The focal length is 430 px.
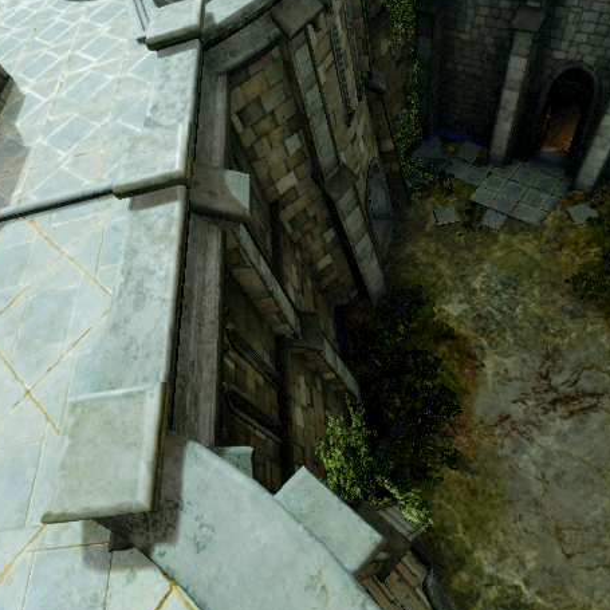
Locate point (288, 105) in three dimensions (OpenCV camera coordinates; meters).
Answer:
(-0.35, -4.32, 9.05)

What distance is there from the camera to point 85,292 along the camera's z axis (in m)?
4.84

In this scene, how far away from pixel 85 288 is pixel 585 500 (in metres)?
12.7

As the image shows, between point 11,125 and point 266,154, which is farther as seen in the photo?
point 266,154

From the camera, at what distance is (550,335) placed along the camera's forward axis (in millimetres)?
13315

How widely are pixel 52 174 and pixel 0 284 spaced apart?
1826 mm

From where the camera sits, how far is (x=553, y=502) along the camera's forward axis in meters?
11.4

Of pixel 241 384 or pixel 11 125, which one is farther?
pixel 11 125

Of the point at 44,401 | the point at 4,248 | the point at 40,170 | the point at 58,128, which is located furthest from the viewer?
the point at 58,128

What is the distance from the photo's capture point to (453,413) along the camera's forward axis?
1301 centimetres

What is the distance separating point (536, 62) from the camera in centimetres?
1370

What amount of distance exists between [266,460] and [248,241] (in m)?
3.50

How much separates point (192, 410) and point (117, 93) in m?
5.33

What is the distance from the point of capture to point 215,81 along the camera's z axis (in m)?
7.33

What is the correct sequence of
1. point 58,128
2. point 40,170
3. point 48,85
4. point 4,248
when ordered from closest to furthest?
1. point 4,248
2. point 40,170
3. point 58,128
4. point 48,85

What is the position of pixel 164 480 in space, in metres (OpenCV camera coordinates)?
(-1.12, 1.39, 3.49)

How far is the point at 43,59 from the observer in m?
7.94

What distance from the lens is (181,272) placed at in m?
4.58

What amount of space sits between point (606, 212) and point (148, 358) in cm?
1603

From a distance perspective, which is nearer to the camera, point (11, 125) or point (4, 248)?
point (4, 248)

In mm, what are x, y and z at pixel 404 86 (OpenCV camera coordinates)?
(3820, -8451, 16153)

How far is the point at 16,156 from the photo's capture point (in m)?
6.55

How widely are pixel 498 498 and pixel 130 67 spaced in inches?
516
